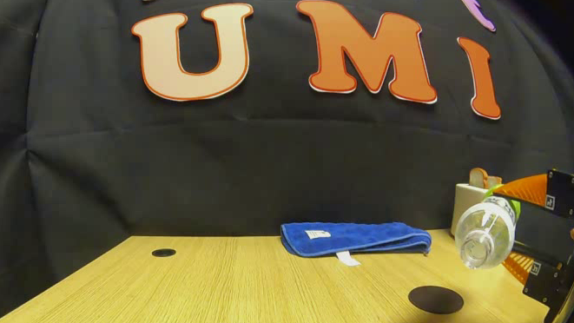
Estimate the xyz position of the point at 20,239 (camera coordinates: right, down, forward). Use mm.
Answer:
(-602, 179, 394)

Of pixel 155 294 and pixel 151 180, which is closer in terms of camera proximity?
pixel 155 294

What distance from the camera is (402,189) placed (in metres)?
0.70

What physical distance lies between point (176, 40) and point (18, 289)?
2.680 feet

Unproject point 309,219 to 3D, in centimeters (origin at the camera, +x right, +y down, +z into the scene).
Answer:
(6.2, 16.3, 70.3)

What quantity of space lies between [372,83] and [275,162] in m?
0.35

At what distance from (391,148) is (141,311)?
0.68 m

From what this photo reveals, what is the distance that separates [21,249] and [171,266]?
1.274 feet

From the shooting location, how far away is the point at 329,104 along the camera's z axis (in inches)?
26.77

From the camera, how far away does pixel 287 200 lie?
2.272ft

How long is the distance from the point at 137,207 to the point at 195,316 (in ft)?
1.51

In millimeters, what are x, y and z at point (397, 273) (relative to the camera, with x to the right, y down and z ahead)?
(227, 218, 465)

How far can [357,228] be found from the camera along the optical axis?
66.7 cm

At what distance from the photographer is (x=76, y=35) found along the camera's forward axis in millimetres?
551

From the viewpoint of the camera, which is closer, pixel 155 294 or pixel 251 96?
pixel 155 294

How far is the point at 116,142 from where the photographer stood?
62.1cm

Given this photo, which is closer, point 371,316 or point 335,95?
point 371,316

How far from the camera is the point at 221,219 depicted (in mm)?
677

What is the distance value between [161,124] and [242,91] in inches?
8.69

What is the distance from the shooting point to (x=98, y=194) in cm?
59.7

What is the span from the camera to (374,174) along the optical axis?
701 millimetres
